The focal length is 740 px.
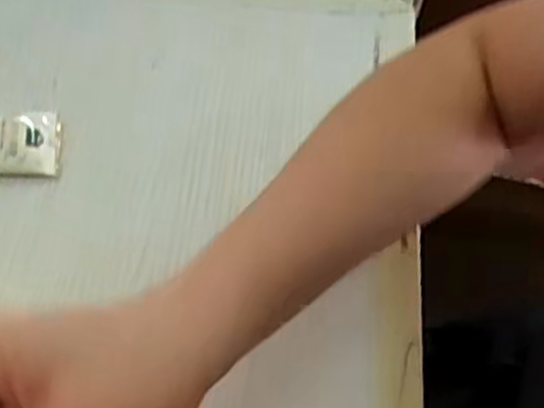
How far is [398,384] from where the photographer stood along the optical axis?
352 millimetres

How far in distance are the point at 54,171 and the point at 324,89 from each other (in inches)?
8.11

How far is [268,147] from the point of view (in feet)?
1.511

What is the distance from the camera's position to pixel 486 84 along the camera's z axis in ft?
1.104

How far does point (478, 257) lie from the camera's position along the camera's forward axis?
0.640m

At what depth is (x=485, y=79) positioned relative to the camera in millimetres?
334

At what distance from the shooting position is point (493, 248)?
24.98 inches

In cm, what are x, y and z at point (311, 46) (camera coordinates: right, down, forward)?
(2.6, -10.6, 51.3)

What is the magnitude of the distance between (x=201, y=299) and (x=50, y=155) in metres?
0.210

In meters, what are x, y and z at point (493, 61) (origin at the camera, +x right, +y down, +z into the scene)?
(0.095, -0.061, 0.334)

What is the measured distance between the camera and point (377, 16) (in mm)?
507

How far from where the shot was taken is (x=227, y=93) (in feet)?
1.504

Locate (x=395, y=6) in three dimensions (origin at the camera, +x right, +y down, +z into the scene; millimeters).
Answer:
(82, -132, 515)

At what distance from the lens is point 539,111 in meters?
0.345

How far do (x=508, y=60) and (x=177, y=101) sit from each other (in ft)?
0.661

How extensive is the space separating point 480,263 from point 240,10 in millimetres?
302
